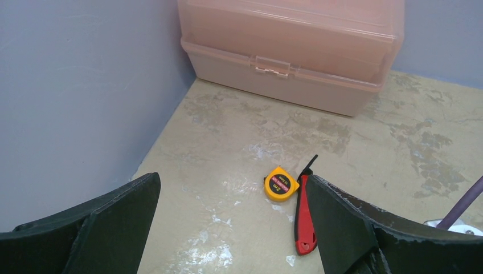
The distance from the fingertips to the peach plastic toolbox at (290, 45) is 14.6 inches.
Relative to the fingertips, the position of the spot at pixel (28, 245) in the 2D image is lower.
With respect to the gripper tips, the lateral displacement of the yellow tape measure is 3.0 inches right.
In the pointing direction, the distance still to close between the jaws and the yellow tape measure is 6.4 inches.
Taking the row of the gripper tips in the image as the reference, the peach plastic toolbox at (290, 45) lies above it.
